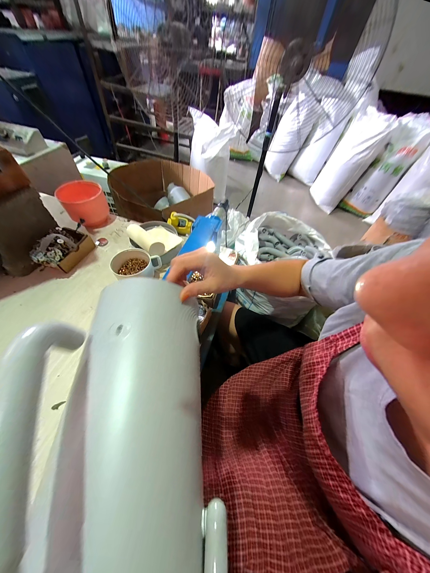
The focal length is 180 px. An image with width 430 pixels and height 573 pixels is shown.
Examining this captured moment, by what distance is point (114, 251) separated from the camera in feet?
2.131

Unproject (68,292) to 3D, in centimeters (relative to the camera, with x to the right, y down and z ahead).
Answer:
(-44.3, 1.7, 55.7)

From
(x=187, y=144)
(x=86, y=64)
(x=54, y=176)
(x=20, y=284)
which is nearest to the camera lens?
(x=20, y=284)

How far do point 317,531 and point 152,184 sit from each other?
1.885 metres

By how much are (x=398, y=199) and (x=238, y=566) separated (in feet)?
5.371

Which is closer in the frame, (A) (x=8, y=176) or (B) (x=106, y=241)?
(A) (x=8, y=176)

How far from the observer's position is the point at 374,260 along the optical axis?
0.253 m

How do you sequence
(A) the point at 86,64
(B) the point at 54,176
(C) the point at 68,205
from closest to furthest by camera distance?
1. (C) the point at 68,205
2. (B) the point at 54,176
3. (A) the point at 86,64

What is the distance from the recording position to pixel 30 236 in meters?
0.559

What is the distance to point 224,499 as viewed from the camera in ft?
1.001

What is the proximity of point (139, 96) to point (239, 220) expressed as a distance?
160.5cm

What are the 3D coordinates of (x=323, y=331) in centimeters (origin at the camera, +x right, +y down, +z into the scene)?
(19.3, 8.0, 32.7)

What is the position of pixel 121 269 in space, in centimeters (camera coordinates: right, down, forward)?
(-28.6, -5.1, 56.5)

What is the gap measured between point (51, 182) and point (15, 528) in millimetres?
1298

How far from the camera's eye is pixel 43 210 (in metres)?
0.567

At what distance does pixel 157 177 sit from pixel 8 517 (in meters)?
1.739

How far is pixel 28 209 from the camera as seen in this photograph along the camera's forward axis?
1.713 feet

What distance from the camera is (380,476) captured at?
0.584 ft

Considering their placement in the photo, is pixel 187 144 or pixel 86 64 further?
pixel 187 144

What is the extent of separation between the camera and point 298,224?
2.606 feet

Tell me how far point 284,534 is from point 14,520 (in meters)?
0.399

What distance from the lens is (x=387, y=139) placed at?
188.5cm

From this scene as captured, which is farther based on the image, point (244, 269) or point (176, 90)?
point (176, 90)
